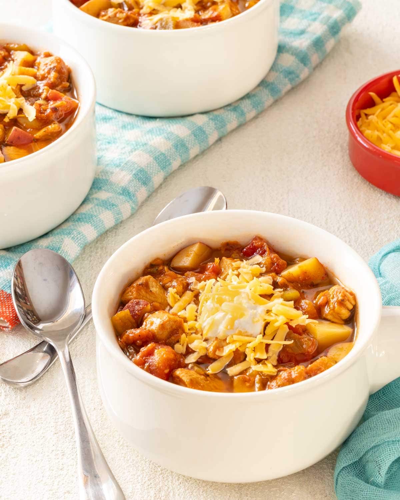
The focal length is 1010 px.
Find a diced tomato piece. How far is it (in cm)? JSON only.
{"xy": [298, 348], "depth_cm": 45.8}
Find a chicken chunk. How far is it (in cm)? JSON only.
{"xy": [300, 372], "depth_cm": 43.8}
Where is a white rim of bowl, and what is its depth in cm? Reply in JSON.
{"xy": [210, 394], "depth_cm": 41.4}
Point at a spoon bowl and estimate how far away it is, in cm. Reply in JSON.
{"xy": [47, 294], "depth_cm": 54.0}
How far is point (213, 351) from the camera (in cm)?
45.6
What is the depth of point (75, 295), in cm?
54.2
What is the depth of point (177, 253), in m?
0.513
